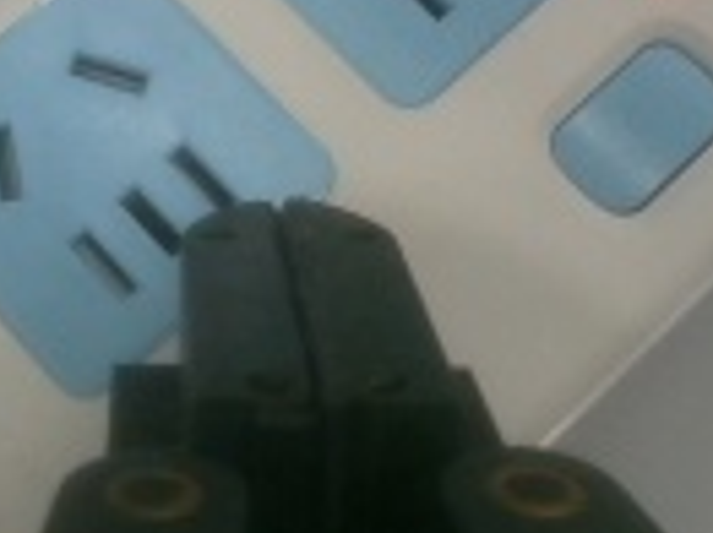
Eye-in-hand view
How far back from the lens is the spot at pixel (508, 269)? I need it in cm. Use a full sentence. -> From the lens, the spot at pixel (508, 269) is about 11.7 centimeters away.
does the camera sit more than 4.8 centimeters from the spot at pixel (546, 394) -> yes
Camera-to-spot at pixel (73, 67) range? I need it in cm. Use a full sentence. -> The camera is separated from the spot at pixel (73, 67) by 11.5 centimeters.
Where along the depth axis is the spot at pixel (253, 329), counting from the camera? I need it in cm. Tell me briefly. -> The spot at pixel (253, 329) sits 8.2 centimeters from the camera.
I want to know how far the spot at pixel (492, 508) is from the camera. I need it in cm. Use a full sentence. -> The spot at pixel (492, 508) appears at a camera distance of 7.1 centimeters.
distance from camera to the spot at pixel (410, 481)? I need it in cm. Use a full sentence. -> Looking through the camera, the spot at pixel (410, 481) is about 7.8 centimeters away.
